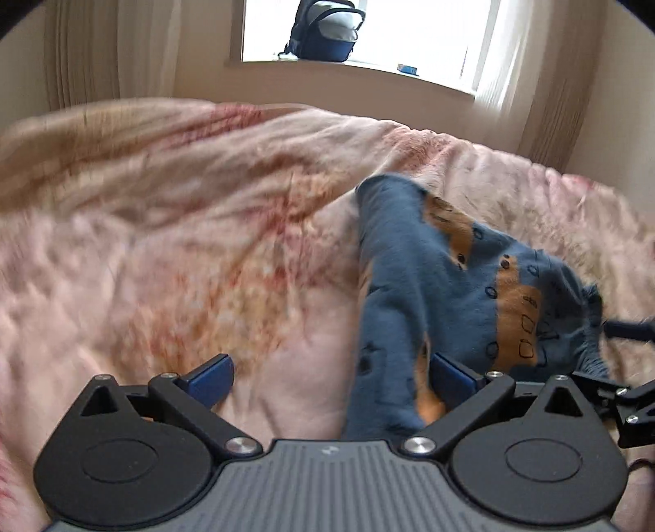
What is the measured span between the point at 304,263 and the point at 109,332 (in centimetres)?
13.0

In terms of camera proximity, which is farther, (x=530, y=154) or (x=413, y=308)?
(x=530, y=154)

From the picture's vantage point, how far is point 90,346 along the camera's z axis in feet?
0.42

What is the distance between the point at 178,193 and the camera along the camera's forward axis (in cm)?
22.7

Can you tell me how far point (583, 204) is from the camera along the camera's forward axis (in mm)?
315

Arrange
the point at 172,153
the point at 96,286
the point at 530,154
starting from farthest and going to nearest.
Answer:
the point at 530,154 > the point at 172,153 > the point at 96,286

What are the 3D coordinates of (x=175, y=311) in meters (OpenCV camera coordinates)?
(-0.090, 0.017, 0.159)

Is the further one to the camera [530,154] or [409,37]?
[409,37]

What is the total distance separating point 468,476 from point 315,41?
159.6 centimetres

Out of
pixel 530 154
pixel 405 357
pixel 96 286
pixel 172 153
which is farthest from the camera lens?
pixel 530 154

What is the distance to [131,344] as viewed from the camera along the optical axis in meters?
0.14

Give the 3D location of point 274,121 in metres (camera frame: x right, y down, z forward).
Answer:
(-0.068, -0.193, 0.321)

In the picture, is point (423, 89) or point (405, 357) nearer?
point (405, 357)

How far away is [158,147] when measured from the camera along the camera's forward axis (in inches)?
10.25

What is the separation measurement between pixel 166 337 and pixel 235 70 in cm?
146.1

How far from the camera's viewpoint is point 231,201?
0.23 meters

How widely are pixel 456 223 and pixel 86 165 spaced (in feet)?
1.22

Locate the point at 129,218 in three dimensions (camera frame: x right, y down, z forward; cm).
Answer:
(-16.7, -5.3, 20.8)

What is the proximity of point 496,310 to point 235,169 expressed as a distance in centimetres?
23.9

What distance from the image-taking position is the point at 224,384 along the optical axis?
0.12m

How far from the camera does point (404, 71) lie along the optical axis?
50.74 inches

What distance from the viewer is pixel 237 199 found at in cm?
23.3

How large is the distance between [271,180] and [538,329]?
0.24 metres
